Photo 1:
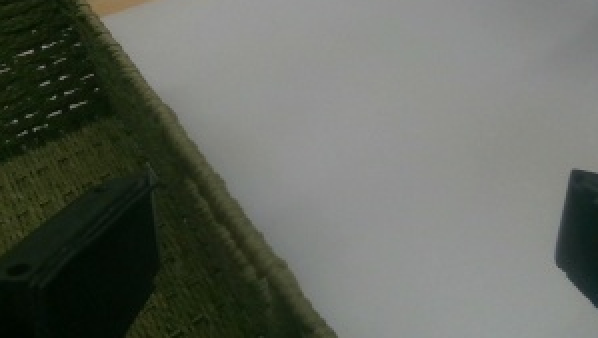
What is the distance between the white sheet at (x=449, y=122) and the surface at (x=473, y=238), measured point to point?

~0.105 meters

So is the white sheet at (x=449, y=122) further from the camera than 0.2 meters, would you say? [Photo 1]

yes

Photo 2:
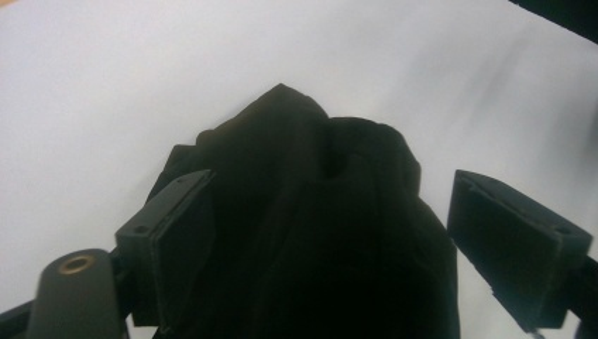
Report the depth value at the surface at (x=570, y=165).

~0.246 meters

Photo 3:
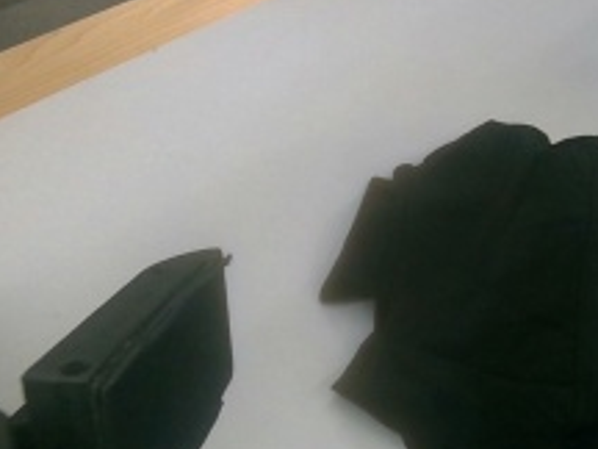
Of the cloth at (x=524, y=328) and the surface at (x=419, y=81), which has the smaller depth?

the cloth at (x=524, y=328)

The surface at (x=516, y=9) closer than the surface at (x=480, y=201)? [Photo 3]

no

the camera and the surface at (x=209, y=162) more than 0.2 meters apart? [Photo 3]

yes

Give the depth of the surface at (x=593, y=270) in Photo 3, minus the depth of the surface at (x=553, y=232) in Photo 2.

0.161 meters

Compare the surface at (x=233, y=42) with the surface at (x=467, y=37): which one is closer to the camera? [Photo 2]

the surface at (x=233, y=42)

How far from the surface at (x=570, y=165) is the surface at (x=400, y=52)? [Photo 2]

~0.167 meters

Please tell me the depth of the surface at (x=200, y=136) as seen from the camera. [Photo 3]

~0.407 meters

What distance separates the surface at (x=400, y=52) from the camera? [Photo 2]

~0.282 meters

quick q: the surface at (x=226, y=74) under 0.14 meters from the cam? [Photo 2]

no

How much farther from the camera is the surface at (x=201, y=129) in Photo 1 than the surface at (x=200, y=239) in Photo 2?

0.249 meters

